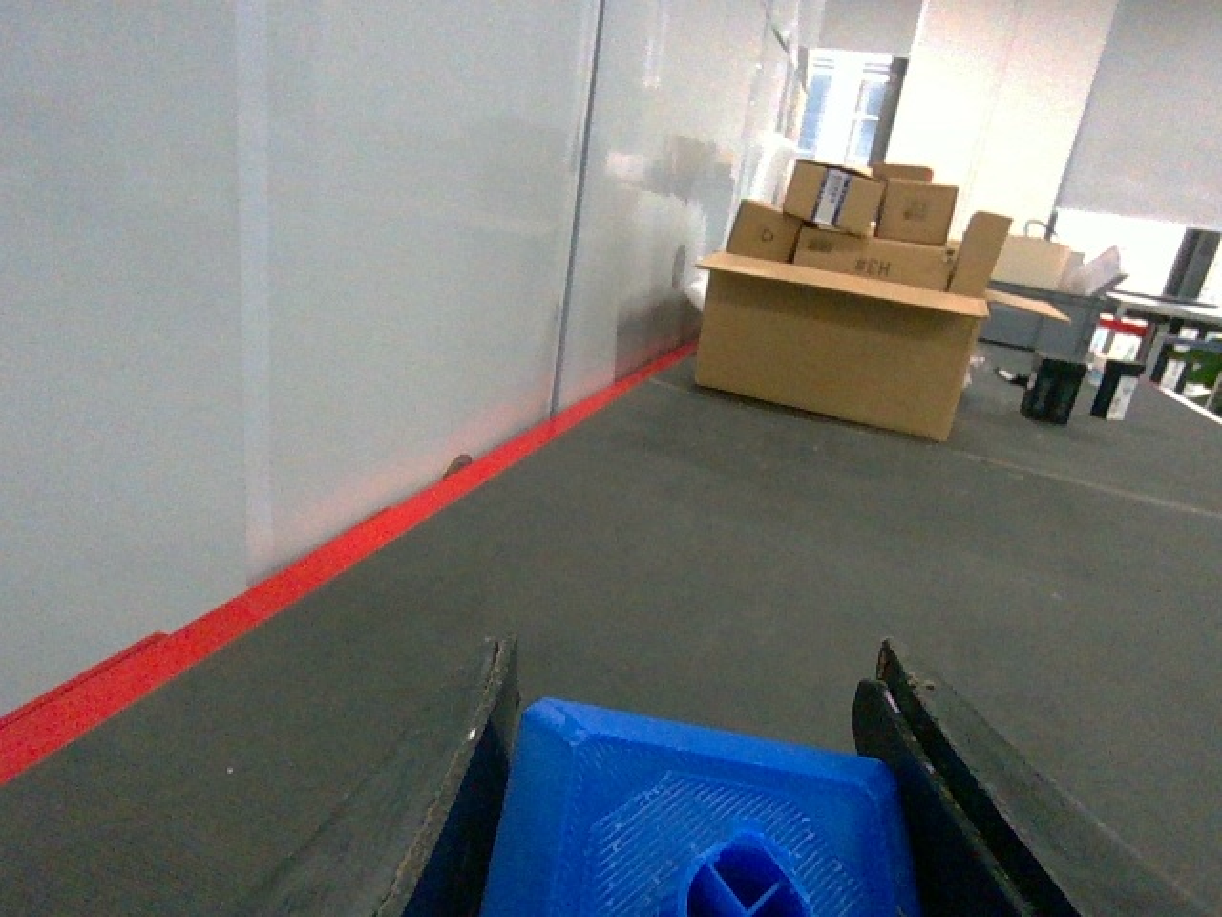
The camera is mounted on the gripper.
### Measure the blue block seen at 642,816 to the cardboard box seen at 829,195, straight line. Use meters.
1.373 meters

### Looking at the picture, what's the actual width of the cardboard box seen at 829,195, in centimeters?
10.1 centimeters

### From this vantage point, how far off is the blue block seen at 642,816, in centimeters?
7.0 centimeters

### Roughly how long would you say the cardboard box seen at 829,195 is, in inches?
6.1 inches

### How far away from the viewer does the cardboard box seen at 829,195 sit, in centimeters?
129.7 centimeters

